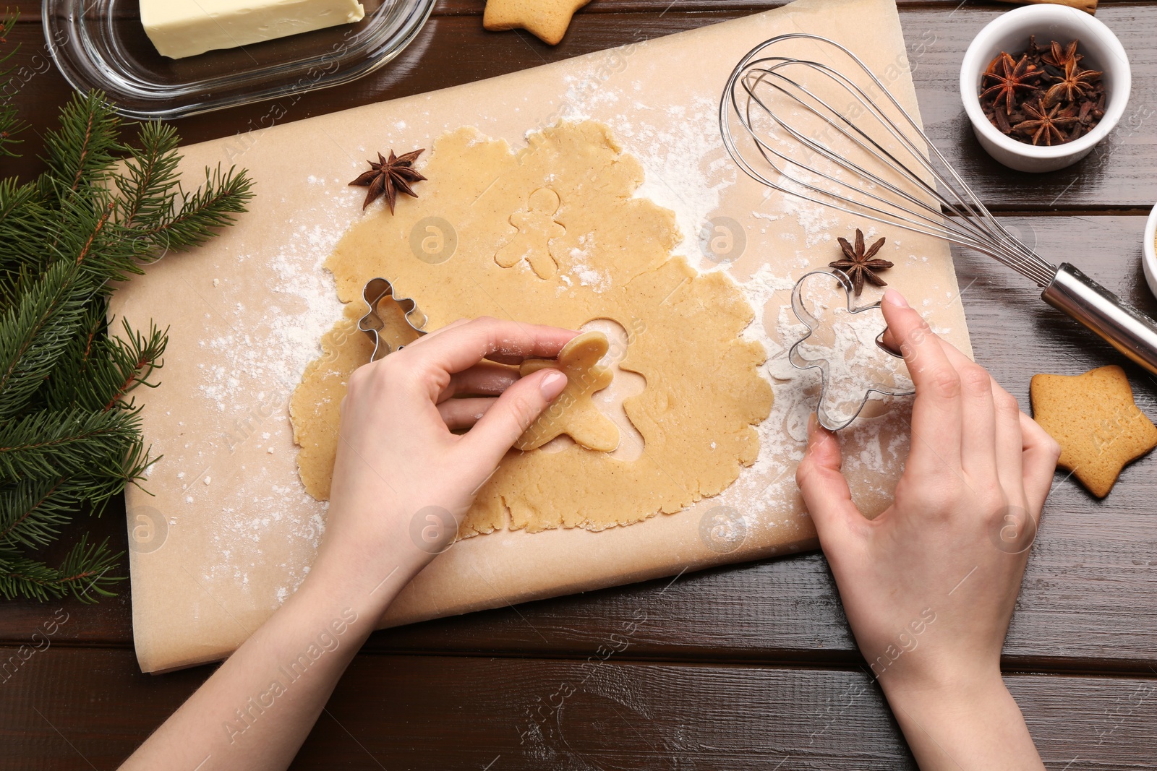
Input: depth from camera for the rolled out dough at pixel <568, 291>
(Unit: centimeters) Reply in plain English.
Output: Close to 37.7 centimetres.
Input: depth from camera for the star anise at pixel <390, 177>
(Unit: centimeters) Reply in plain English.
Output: Close to 38.6 centimetres.
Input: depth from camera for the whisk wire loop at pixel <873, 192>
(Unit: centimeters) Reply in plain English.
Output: Close to 38.0 centimetres.
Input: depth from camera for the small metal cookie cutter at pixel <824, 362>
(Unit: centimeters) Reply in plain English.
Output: Close to 35.3 centimetres.
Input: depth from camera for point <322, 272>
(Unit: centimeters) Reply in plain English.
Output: Close to 38.9 centimetres.
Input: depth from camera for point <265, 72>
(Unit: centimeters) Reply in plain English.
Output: Close to 41.2 centimetres.
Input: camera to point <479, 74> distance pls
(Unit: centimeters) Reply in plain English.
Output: I'd say 40.6 centimetres.
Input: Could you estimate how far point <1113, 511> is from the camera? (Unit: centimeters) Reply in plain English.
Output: Estimated at 35.7 centimetres.
